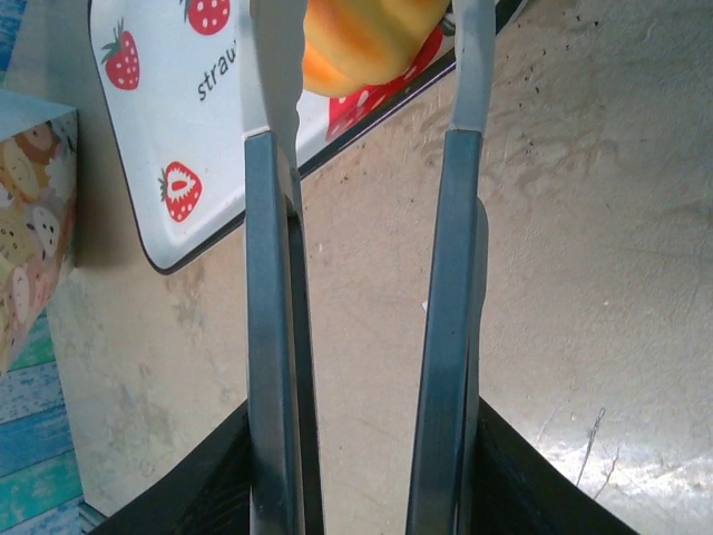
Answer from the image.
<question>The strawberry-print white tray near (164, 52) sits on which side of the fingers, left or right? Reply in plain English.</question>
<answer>For alignment with the strawberry-print white tray near (164, 52), the direction of travel is left.</answer>
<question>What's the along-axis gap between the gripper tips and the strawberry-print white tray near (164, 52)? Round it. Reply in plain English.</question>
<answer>The forward offset of the strawberry-print white tray near (164, 52) from the gripper's fingertips along the gripper's pointing direction is 29 cm.</answer>
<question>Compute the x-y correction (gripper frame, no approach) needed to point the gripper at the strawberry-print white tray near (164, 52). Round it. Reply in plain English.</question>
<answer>The in-plane displacement from the gripper axis to the strawberry-print white tray near (164, 52) amounts to 15 cm to the left and 6 cm up.</answer>
